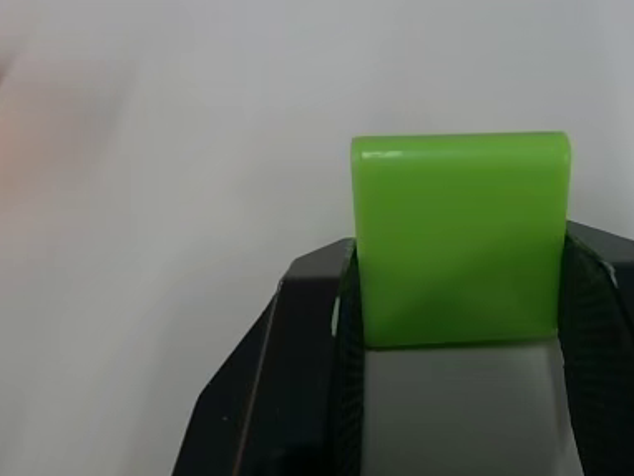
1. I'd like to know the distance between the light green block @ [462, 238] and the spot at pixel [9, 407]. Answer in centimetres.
6.6 centimetres
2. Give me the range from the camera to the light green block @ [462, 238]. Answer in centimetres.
8.5 centimetres
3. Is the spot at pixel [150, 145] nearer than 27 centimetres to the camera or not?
Yes
